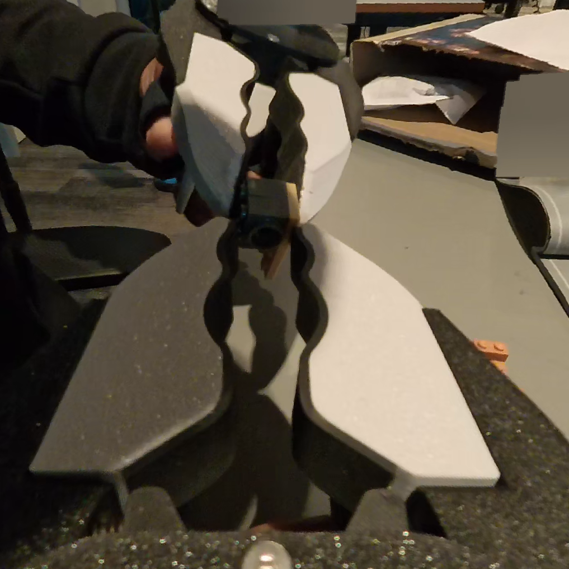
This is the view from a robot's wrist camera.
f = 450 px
Query: What's the depth to the point at (x=353, y=260)? In centimetres, please. Return JSON.
Result: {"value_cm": 11.0}
Query: I want to know how far the point at (x=186, y=515) is from the camera. In centimetres, please. Return JSON.
Result: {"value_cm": 18.5}
Query: Tell me the distance from the viewpoint to the cardboard box at (x=455, y=95). In centimetres, please. Return JSON.
Result: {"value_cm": 50.5}
Query: So how much further back is the point at (x=68, y=213) than the point at (x=288, y=79), then? In centimetres, please. Return JSON.
Result: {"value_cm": 169.2}
Query: What depth would a depth sensor at the camera report for the point at (x=65, y=214)? In centimetres, please. Return JSON.
Result: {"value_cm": 187.8}
Query: What's the length of the vector from the cardboard box at (x=455, y=95) to the point at (x=288, y=79)? In centimetres, please. Return JSON.
Result: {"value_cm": 39.2}
Query: What is the Euclidean distance between the point at (x=353, y=260) and the point at (x=0, y=333)? In centimetres, please. Return JSON.
Result: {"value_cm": 19.9}
Query: Distance of the point at (x=0, y=333) from the lens? In centimetres, please. Return JSON.
Result: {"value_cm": 22.3}
